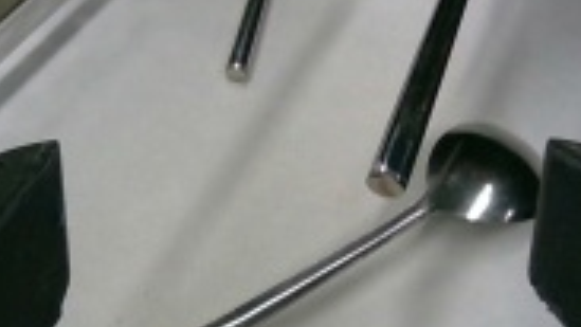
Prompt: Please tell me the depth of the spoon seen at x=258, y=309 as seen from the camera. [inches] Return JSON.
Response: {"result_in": 7.3}

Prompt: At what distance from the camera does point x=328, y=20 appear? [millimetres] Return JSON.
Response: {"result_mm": 254}

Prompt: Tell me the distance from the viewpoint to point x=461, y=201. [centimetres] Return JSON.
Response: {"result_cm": 20.4}

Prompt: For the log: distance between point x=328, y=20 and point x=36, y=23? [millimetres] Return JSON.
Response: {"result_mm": 106}

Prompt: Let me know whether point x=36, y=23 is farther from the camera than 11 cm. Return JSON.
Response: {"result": true}

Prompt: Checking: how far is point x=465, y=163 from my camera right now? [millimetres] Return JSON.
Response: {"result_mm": 213}

